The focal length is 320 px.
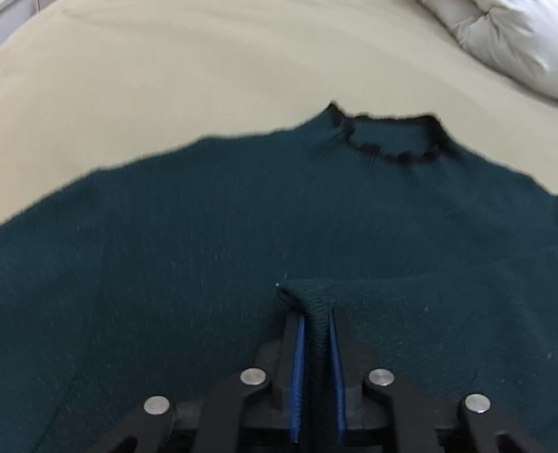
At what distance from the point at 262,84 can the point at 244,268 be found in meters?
0.162

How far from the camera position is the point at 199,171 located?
0.166 meters

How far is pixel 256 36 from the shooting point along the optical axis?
291 millimetres

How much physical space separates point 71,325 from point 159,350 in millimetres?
44

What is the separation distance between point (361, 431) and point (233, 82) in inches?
9.62

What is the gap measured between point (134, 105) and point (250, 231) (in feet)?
0.465

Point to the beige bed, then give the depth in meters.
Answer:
[220,46], 0.268 meters

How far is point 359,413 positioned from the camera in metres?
0.063

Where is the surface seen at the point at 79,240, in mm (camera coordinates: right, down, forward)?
(-100, 6, 135)

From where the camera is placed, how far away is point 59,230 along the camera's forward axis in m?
0.137

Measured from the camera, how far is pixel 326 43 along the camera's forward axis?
1.000ft

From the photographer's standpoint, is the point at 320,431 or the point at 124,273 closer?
the point at 320,431

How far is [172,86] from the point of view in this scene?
0.221 m

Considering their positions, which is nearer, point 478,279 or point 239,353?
point 239,353

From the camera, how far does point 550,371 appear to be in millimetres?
122

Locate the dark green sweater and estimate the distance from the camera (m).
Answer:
(210, 247), 0.145 m

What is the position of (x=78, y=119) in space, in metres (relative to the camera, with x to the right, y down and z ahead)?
(-0.153, -0.080, 0.191)

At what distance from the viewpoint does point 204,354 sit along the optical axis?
4.65 inches

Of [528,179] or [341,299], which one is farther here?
[528,179]
